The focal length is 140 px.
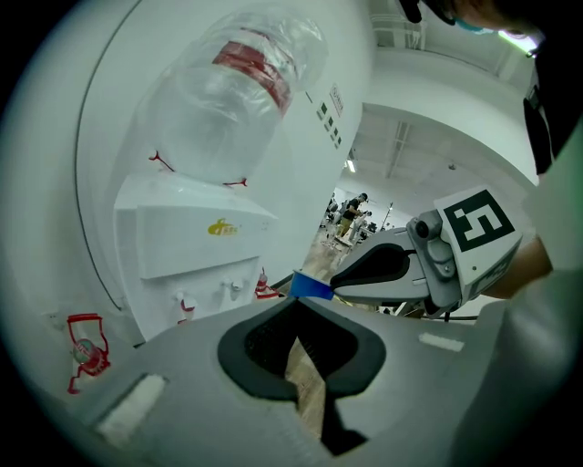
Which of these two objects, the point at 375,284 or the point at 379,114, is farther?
the point at 379,114

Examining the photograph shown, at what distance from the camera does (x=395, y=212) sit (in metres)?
4.544

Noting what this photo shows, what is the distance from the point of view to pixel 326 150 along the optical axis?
89.7 cm

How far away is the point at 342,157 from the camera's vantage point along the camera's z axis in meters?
1.184

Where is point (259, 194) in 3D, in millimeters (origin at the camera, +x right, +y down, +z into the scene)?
(-153, -169, 606)

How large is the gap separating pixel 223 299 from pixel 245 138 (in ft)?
1.243

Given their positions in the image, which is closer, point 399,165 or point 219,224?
point 219,224

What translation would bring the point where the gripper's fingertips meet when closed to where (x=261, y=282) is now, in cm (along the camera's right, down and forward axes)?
(-14.4, 16.9, 46.8)

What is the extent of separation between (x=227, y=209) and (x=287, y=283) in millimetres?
1430

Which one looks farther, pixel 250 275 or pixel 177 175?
pixel 250 275

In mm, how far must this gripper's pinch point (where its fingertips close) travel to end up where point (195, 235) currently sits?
162

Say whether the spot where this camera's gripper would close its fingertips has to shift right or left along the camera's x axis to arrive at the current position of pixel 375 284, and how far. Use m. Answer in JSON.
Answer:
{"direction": "right", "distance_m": 0.077}

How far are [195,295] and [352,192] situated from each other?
5.729 m

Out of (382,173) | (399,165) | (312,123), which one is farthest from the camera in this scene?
(382,173)

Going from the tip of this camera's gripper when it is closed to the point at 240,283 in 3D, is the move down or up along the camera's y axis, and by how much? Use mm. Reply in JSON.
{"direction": "down", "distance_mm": 63}

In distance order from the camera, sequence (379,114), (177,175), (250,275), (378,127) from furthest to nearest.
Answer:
(378,127) > (379,114) > (250,275) > (177,175)

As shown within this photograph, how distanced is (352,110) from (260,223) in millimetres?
1381

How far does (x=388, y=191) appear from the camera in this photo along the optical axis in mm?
4635

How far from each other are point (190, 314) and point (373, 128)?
4353mm

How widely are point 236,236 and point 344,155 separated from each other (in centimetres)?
139.1

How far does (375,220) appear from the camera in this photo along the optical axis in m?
4.830

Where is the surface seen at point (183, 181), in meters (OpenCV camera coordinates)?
(-0.184, -0.084, 0.189)

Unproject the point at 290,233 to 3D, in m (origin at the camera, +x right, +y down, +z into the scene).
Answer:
(-0.020, 0.009, 1.025)

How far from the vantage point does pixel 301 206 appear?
0.986 metres

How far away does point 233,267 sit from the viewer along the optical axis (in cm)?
30.7

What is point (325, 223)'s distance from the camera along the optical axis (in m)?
4.784

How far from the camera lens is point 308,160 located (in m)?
0.792
